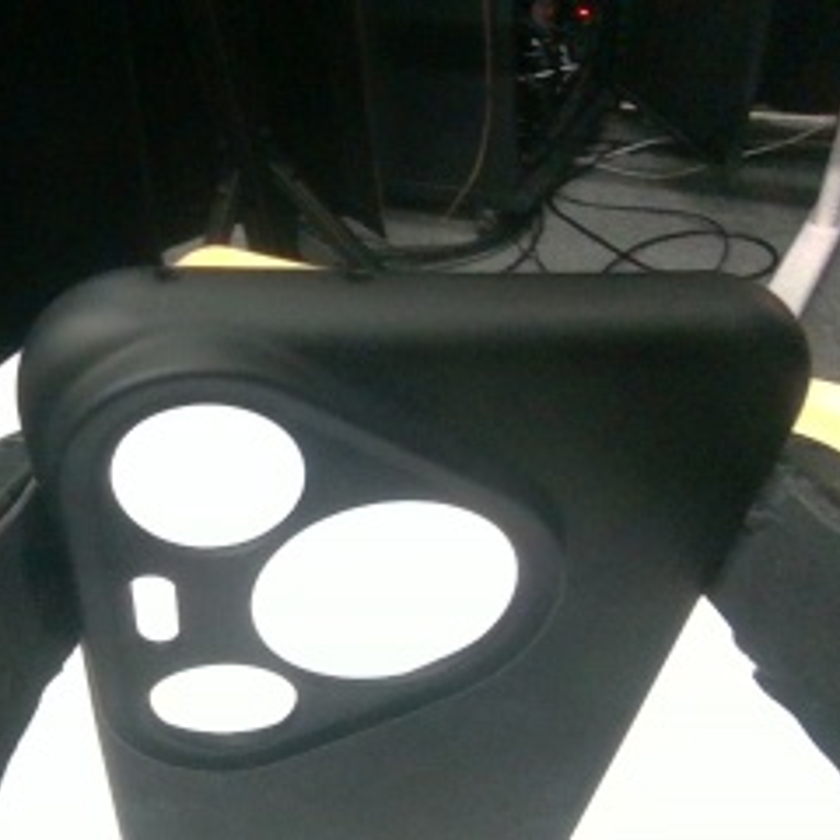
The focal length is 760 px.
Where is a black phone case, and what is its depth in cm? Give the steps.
Position in the image: (400, 579)
Endpoints: (71, 554), (726, 554)
Size in the image = 726 − 71 = 655 px
True size ≈ 7.1 cm
Depth = focal length × true size ÷ size in the image = 760 × 7.1 ÷ 655 = 8.2 cm
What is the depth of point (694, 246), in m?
1.53
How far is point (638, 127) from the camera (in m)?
1.92
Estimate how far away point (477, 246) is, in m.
1.64
